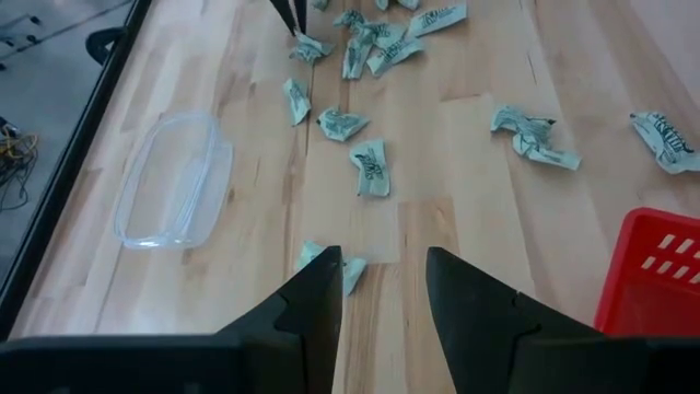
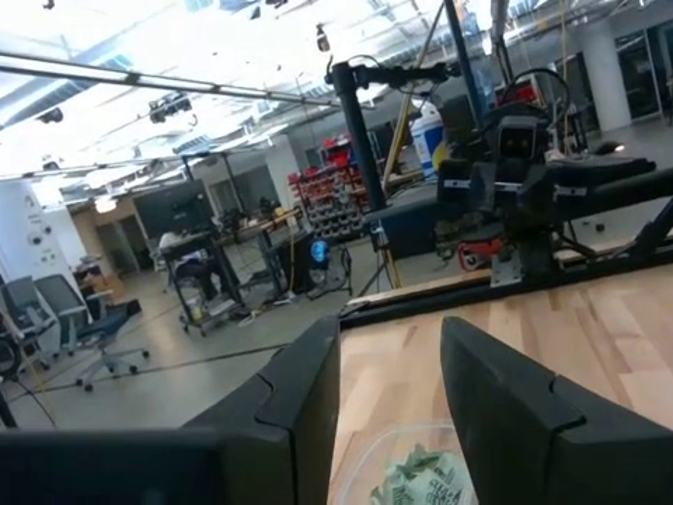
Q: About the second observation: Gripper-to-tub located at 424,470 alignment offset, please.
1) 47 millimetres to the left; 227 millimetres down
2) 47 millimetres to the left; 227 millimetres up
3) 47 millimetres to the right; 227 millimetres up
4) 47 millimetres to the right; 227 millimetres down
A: 4
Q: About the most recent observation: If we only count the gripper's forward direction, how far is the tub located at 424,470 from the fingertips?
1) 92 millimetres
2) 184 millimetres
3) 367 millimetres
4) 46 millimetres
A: 2
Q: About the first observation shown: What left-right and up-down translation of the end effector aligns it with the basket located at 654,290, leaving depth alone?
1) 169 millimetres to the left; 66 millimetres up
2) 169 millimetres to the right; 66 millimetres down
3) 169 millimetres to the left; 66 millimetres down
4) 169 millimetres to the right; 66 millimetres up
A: 2
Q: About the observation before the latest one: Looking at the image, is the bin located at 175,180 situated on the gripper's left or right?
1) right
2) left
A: 2
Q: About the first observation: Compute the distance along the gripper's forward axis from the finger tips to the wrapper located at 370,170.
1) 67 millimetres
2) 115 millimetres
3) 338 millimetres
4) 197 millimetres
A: 4
